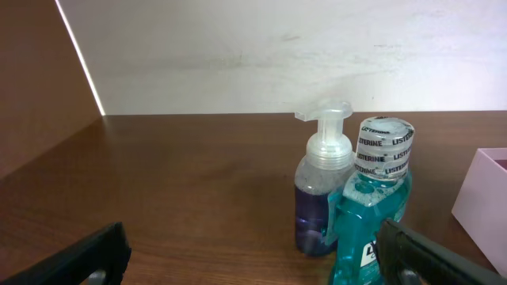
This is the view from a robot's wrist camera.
<question>At what distance from the camera does the pump bottle at pixel (324, 190) appear?
(A) 23 centimeters (B) 37 centimeters</question>
<answer>(A)</answer>
<question>How far in the gripper's pointing direction does the mouthwash bottle at pixel (372, 218) lie beyond the fingertips?
(A) 3 centimeters (B) 16 centimeters (C) 9 centimeters (D) 5 centimeters</question>
<answer>(D)</answer>
<question>Looking at the image, how far left or right of the fingertips is the mouthwash bottle at pixel (372, 218)?
(A) right by 8 centimeters (B) left by 8 centimeters</question>
<answer>(A)</answer>
